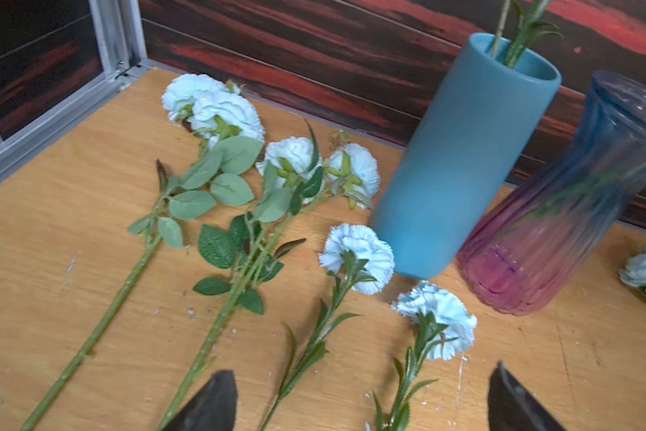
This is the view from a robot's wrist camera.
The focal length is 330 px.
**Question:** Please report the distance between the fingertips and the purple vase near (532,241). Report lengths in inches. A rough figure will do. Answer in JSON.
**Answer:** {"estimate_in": 10}

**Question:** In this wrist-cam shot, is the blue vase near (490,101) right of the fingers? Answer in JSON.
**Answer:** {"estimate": true}

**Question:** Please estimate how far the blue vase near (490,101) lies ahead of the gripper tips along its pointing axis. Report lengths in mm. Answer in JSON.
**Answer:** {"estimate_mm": 166}

